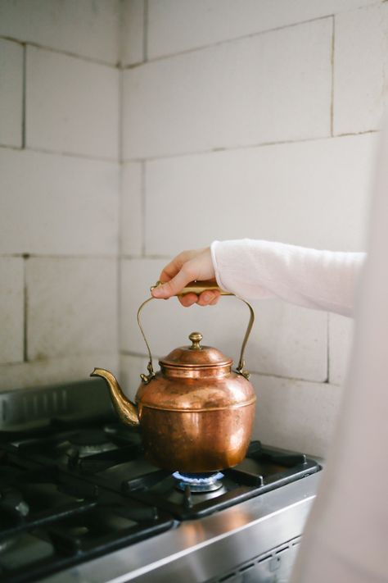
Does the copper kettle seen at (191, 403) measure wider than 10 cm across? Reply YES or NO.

YES

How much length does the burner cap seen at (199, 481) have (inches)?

About 2.8 in.

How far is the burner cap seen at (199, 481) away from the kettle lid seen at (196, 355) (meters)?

Looks like 0.191 m.

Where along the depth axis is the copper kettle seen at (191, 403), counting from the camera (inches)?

About 54.9 in from the camera.

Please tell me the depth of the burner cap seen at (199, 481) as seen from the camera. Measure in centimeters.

144.7 cm from the camera.

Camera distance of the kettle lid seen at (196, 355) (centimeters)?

The depth is 145.5 cm.

